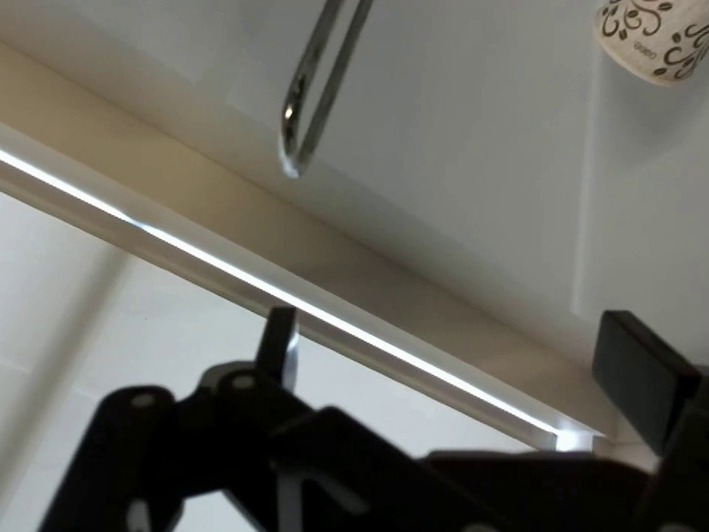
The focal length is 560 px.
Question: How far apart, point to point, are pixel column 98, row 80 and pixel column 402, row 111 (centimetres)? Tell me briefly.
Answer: As the crow flies, pixel column 98, row 80 to pixel column 402, row 111 is 38.5 centimetres.

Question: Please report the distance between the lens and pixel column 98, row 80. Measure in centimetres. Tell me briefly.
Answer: From where the picture was taken, pixel column 98, row 80 is about 68.9 centimetres away.

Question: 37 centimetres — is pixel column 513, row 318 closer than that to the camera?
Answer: No

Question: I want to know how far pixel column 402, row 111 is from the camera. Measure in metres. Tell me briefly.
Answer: In this image, the depth of pixel column 402, row 111 is roughly 0.607 metres.

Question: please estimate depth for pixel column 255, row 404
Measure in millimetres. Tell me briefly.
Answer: The distance from the camera to pixel column 255, row 404 is 107 millimetres.

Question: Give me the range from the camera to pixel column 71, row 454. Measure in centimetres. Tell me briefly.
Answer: Seen from the camera, pixel column 71, row 454 lies at a depth of 67.9 centimetres.

